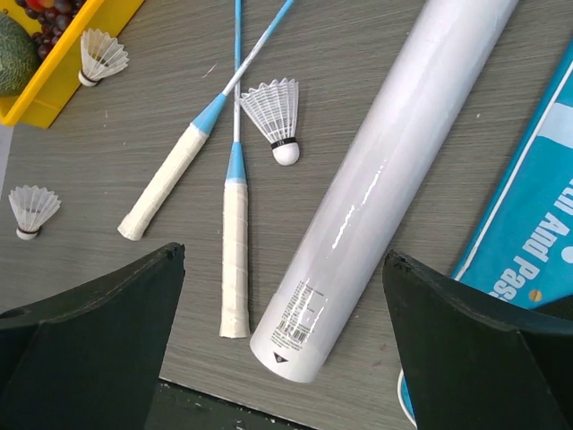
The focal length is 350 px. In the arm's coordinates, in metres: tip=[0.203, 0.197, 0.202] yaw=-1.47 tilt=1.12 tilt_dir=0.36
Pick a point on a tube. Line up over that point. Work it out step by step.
Tube: at (439, 64)
Where the gripper would land: (369, 267)
Error right in the image ≈ 0.062 m
Error up in the image ≈ 0.150 m
Image right, in the arm's axes = (cos(yaw), sin(yaw)) = (cos(-1.47), sin(-1.47)) = (0.101, -0.995)
Image up, in the arm's axes = (-sin(yaw), cos(yaw)) = (0.995, 0.101)
Move = error right × image right + error up × image up = 0.062 × (0.101, -0.995) + 0.150 × (0.995, 0.101) = (0.156, -0.047) m
New position = tip + move = (0.203, 0.197) + (0.156, -0.047) = (0.359, 0.150) m
Distance to move = √(0.156² + (-0.047)²) = 0.163 m
Lined up before the move (within 0.02 m)? 0.163 ≥ 0.02, so no
